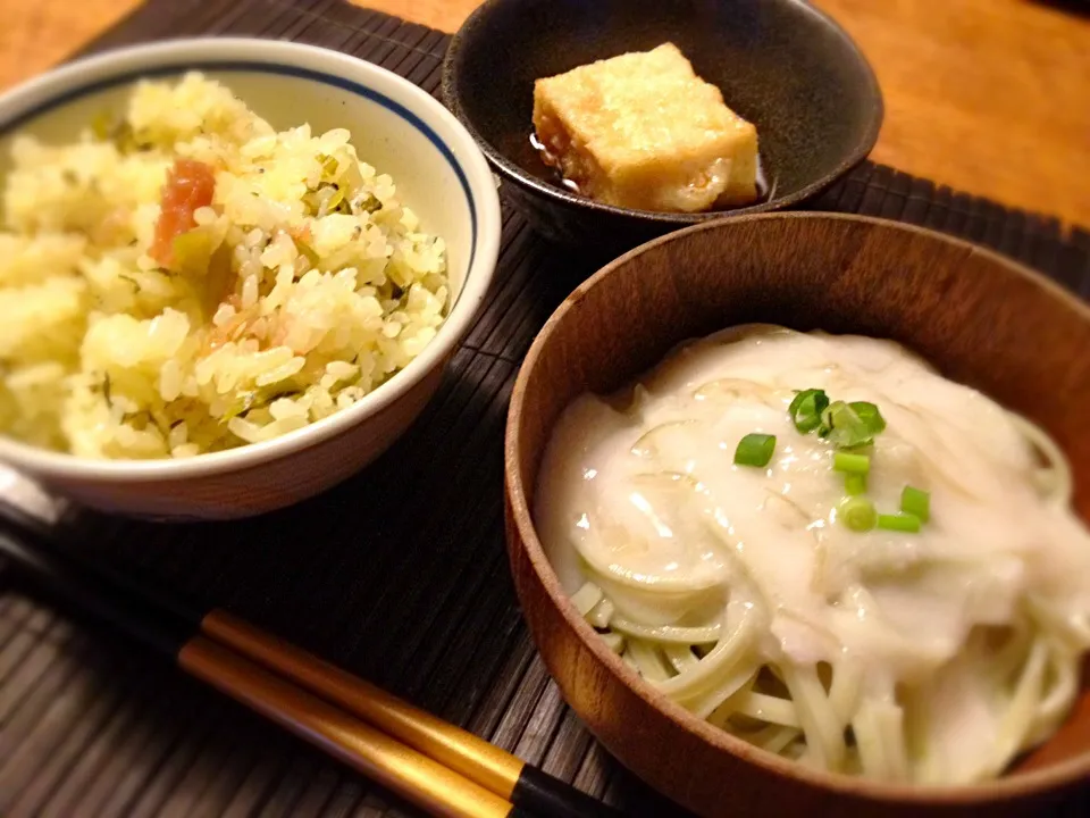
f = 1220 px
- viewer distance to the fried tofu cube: 273 mm.
